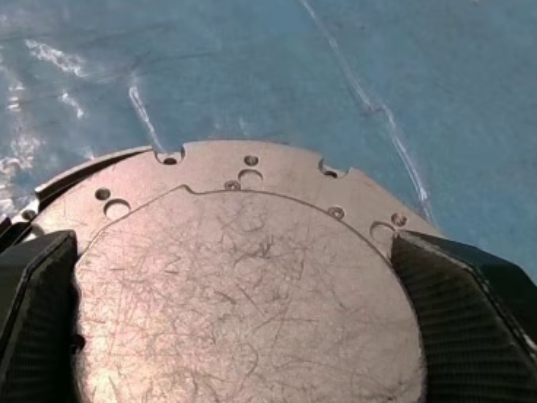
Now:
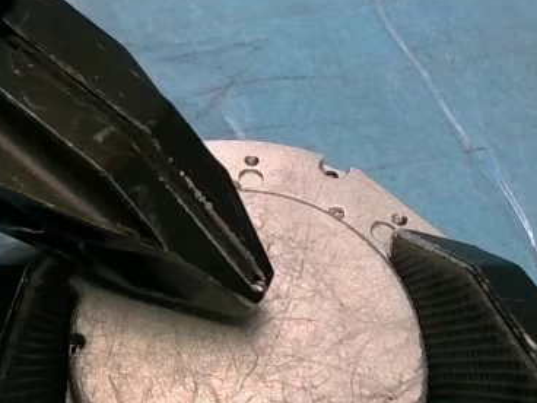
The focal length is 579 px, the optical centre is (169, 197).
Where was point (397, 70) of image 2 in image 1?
[303, 40]
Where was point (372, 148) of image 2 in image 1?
[269, 116]
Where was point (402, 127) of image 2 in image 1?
[301, 95]
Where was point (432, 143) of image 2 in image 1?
[330, 108]
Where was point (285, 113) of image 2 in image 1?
[187, 88]
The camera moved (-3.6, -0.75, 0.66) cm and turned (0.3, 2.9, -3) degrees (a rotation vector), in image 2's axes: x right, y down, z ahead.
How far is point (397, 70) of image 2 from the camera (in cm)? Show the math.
In image 1: (303, 40)
Lens distortion: small
With the camera's turn undone = (303, 40) rotated by (-0.3, -2.9, 3) degrees = (280, 51)
Shift in x = 280 − 397 = -117 px
Pixels from centre = 280 − 169 = 111 px
Depth = (focal length × move right − pixels from centre × move ahead) / shift = (579 × (-3.6) − 111 × 0.66) / (-117) = (-2084.4 − 73.26) / (-117) = -2157.66 / (-117) = 18.4 cm
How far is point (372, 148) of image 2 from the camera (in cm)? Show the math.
In image 1: (269, 116)
Lens distortion: small
With the camera's turn undone = (269, 116) rotated by (-0.3, -2.9, 3) degrees = (243, 124)
Shift in x = 243 − 372 = -129 px
Pixels from centre = 243 − 169 = 74 px
Depth = (focal length × move right − pixels from centre × move ahead) / shift = (579 × (-3.6) − 74 × 0.66) / (-129) = (-2084.4 − 48.84) / (-129) = -2133.24 / (-129) = 16.5 cm
